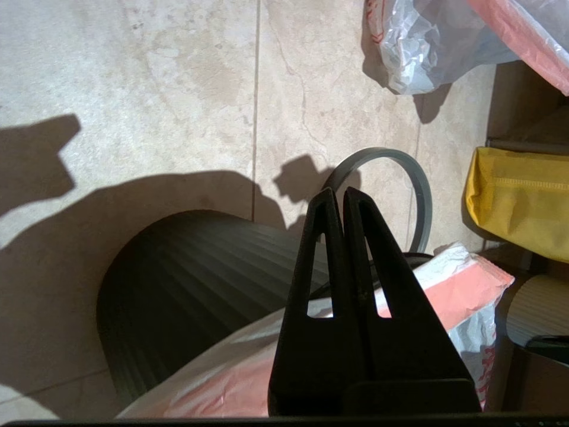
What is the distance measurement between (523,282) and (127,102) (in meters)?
0.701

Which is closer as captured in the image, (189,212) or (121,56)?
(121,56)

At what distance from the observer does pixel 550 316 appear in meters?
0.608

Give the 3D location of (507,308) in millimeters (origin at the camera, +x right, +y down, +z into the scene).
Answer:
(403, 171, 668)

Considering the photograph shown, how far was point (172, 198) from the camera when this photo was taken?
38.5 centimetres

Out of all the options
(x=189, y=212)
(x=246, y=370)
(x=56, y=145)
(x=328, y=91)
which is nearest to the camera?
(x=246, y=370)

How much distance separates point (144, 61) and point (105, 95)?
0.045 m

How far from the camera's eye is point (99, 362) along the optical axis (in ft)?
1.235

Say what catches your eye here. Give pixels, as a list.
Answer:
- bin (186, 279)

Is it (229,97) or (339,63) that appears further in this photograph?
(339,63)

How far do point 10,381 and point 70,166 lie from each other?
0.191m

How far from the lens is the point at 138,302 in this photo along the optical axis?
0.286 meters

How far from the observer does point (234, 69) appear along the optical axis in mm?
395

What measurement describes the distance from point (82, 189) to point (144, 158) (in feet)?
0.192

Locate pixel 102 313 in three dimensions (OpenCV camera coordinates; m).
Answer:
(-0.159, 0.088, 0.345)

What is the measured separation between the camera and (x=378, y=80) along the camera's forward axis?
0.510 meters

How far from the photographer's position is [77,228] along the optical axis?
34.3cm

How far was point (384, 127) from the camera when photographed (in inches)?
21.13
